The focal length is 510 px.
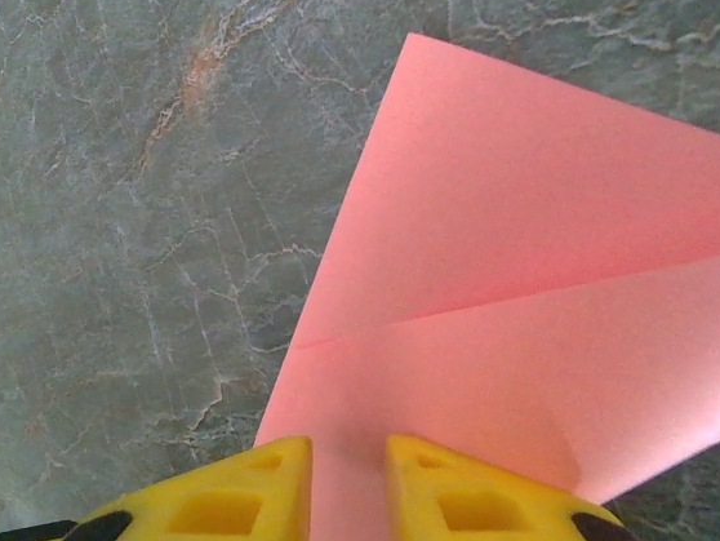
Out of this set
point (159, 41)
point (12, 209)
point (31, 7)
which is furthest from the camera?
point (12, 209)

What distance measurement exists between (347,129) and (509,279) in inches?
1.60

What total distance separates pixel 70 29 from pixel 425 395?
0.464ft

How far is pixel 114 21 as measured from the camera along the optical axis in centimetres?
13.0

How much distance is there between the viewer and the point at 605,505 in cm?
7.7

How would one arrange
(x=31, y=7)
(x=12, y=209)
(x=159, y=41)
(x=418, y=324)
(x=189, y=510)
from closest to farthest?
1. (x=189, y=510)
2. (x=418, y=324)
3. (x=159, y=41)
4. (x=31, y=7)
5. (x=12, y=209)

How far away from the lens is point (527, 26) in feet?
0.25

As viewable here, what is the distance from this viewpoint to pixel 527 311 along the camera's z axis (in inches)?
3.07

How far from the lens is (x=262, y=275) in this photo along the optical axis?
111 mm

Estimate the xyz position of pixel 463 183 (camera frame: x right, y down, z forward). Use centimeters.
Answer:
(1.7, -1.4, 8.2)

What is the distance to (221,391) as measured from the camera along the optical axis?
4.83 inches

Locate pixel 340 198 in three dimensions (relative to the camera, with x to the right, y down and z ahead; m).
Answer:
(-0.004, -0.014, 0.097)

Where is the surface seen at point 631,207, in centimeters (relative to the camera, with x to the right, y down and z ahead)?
(3.7, -0.9, 6.9)

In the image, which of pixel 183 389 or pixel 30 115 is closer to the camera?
pixel 183 389

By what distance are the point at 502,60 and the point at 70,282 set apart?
143mm

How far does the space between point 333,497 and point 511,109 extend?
8.1cm

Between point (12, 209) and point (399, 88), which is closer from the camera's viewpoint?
point (399, 88)

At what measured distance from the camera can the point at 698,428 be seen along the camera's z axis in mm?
68

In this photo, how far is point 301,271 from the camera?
0.10m

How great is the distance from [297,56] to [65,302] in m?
0.12

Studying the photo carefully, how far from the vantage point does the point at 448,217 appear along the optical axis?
0.275 ft

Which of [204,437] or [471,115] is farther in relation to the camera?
[204,437]

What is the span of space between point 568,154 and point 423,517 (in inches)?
2.11
